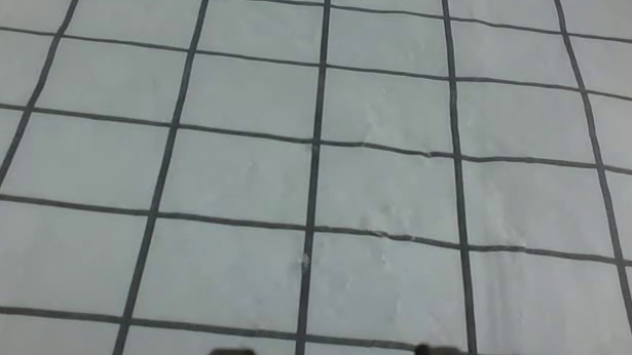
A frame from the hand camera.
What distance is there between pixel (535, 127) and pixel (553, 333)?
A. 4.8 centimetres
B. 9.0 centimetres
B
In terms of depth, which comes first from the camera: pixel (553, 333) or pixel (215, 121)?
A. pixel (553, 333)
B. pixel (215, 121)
A
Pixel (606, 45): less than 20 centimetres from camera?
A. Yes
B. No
B
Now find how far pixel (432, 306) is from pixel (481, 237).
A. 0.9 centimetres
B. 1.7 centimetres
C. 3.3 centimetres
C
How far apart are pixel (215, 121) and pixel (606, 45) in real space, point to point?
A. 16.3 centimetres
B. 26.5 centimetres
A
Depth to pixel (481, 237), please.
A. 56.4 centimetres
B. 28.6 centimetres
B
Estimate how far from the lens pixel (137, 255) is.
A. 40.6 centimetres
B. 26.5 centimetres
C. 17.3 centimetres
B
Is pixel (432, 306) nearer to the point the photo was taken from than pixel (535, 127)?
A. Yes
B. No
A
